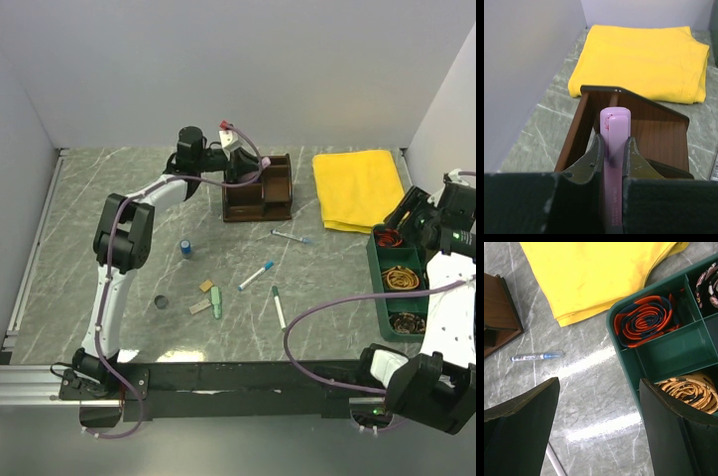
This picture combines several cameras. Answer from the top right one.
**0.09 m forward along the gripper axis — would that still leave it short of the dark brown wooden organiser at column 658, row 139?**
no

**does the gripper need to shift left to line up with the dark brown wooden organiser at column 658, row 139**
no

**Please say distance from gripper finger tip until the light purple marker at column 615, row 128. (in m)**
0.016 m

